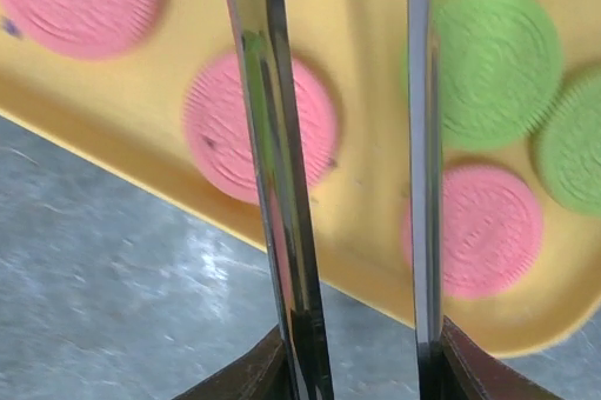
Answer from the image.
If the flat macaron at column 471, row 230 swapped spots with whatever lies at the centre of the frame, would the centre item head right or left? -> right
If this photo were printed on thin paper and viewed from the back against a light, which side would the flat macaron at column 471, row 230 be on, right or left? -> left
